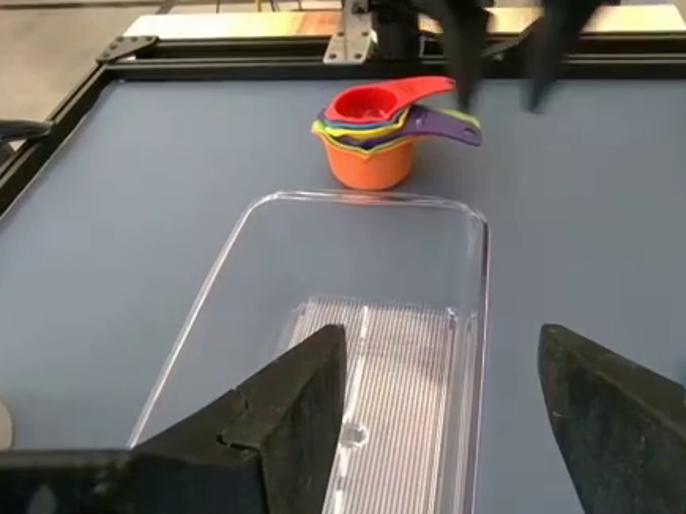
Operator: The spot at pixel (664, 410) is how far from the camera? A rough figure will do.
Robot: Close to 6 cm.
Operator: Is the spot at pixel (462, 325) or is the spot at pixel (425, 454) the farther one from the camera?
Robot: Looks like the spot at pixel (462, 325).
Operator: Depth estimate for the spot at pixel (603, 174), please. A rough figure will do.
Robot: It's 45 cm away.
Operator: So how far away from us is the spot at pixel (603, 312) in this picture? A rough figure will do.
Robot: Approximately 35 cm.
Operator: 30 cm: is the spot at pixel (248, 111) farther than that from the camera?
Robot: Yes
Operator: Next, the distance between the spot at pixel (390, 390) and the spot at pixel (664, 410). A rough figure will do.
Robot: Around 28 cm.
